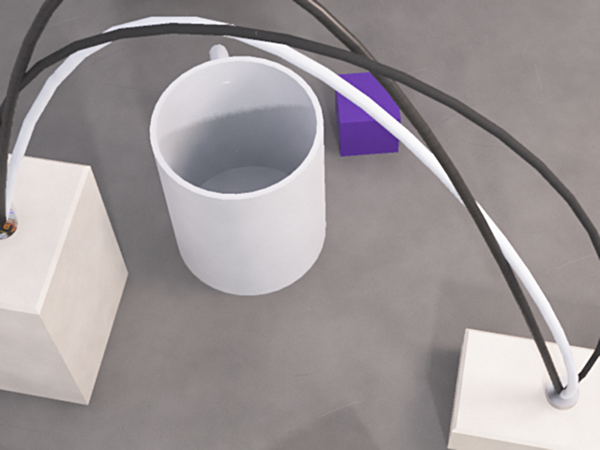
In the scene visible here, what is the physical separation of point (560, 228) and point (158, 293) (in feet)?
0.797

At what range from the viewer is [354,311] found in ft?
2.161

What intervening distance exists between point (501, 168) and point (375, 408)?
0.177 meters

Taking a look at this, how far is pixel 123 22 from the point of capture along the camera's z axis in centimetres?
77.2

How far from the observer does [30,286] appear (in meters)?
0.536

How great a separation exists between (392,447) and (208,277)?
0.144 metres

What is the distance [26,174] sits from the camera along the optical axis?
0.568m

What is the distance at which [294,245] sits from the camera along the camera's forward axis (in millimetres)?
634

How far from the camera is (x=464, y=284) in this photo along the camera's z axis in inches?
26.19

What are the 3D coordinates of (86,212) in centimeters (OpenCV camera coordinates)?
(-10.9, -0.6, 57.8)

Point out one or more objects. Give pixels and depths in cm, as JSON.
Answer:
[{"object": "cube", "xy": [362, 126], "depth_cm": 68.5}]

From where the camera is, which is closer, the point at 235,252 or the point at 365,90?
the point at 235,252

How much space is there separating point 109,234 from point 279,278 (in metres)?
0.102

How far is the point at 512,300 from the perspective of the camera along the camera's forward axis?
0.659 m

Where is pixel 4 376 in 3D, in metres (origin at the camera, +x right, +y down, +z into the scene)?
(-0.161, 0.083, 0.619)

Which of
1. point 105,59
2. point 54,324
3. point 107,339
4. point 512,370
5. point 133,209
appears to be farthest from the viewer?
point 105,59

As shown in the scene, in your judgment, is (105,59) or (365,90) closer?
(365,90)

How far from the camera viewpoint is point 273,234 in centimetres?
61.0
